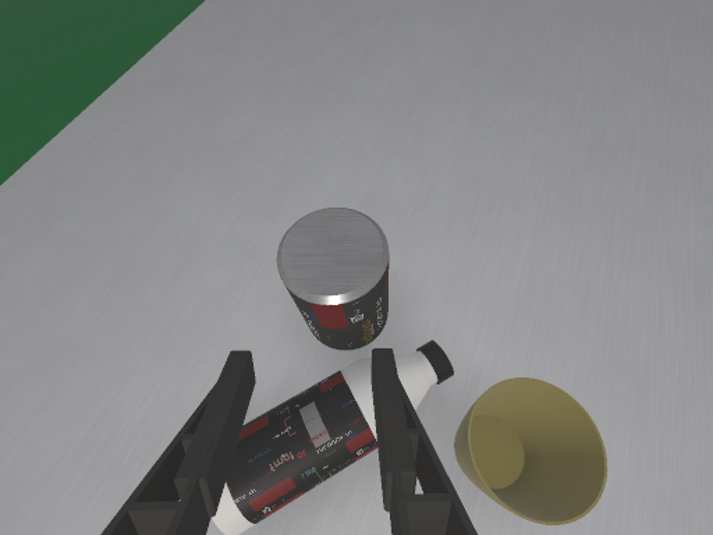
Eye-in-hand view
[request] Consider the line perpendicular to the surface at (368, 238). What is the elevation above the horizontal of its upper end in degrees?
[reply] 90°.
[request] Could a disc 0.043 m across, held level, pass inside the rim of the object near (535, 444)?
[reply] Yes.
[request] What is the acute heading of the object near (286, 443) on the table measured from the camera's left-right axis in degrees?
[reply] 29°.
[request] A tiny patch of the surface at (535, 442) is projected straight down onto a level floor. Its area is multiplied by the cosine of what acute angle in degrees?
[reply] 84°.
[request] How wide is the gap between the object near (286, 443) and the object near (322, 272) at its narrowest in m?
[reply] 0.016 m.
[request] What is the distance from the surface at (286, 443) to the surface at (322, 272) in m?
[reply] 0.110 m.
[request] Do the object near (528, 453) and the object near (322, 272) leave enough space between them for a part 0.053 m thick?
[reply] Yes.
